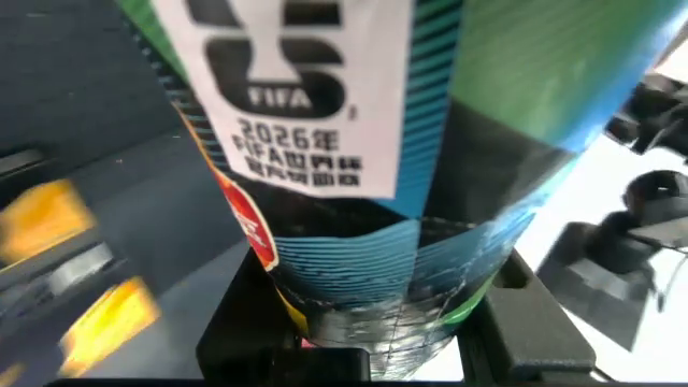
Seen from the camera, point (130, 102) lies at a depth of 0.395 meters.
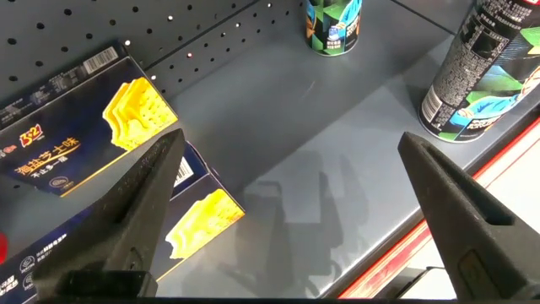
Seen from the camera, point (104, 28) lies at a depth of 0.258 meters.
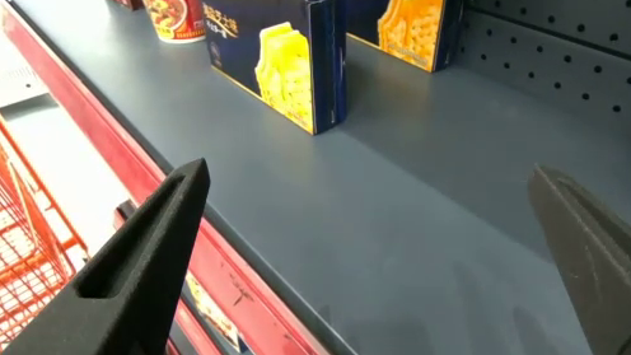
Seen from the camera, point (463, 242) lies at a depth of 0.263 meters.
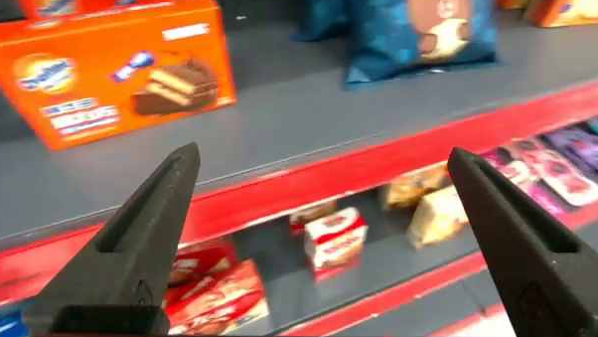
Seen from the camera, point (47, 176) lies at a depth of 0.291 meters.
